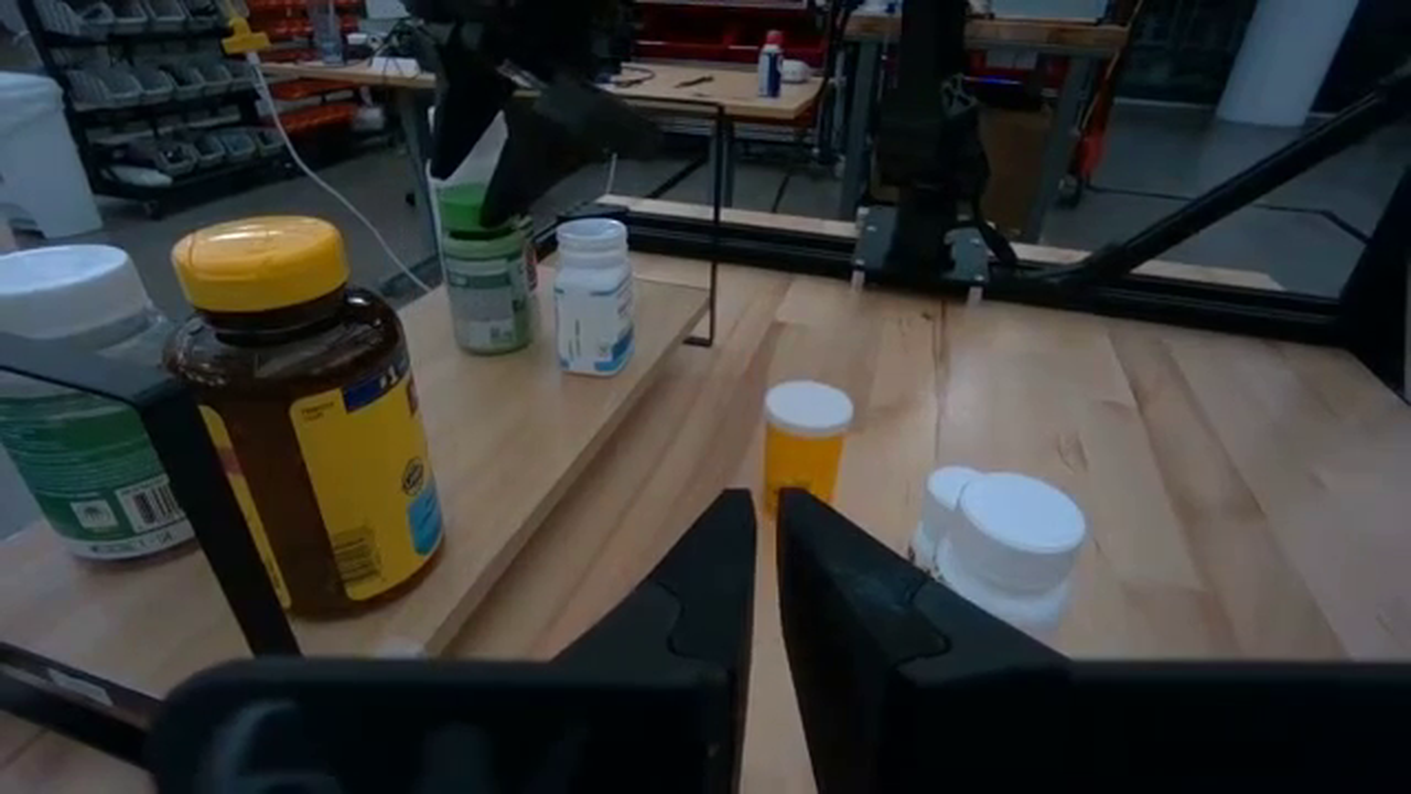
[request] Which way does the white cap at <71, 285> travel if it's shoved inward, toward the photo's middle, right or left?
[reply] Right
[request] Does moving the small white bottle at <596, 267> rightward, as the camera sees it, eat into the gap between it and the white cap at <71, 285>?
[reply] No
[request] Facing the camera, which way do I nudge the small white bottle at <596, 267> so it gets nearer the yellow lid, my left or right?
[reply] Right
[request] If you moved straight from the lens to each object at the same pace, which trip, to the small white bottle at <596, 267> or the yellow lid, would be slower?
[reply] The small white bottle
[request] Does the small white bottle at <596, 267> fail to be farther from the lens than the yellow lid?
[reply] No
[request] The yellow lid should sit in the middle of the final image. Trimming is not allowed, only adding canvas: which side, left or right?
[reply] Left
